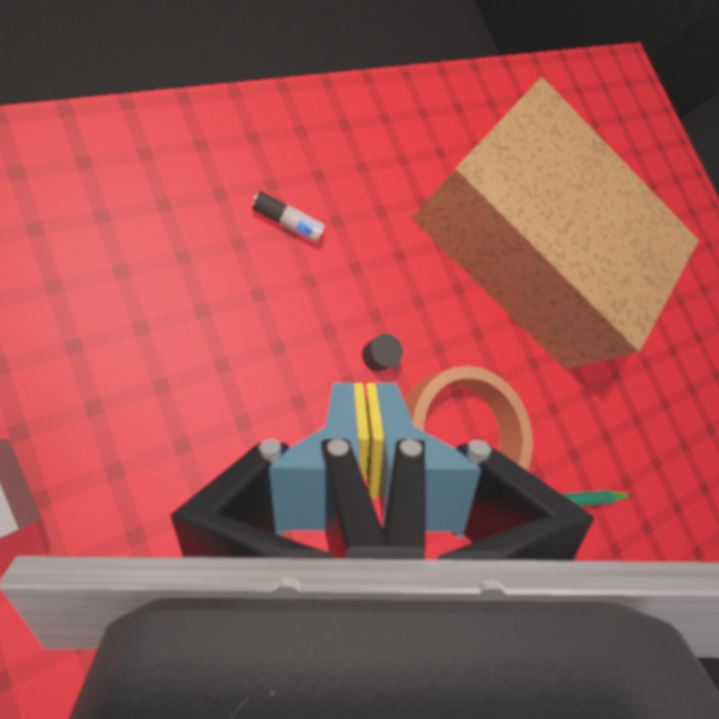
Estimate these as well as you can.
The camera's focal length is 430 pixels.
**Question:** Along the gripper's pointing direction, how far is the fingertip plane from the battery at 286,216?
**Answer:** Approximately 20.0 cm.

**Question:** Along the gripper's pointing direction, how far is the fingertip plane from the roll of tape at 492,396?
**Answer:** Approximately 15.1 cm.

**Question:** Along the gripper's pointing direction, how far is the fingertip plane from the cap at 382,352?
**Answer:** Approximately 14.5 cm.

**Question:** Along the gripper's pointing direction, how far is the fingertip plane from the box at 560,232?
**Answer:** Approximately 19.5 cm.

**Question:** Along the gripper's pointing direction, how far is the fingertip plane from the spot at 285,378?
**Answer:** Approximately 13.3 cm.

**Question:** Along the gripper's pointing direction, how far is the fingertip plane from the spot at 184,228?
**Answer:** Approximately 18.6 cm.

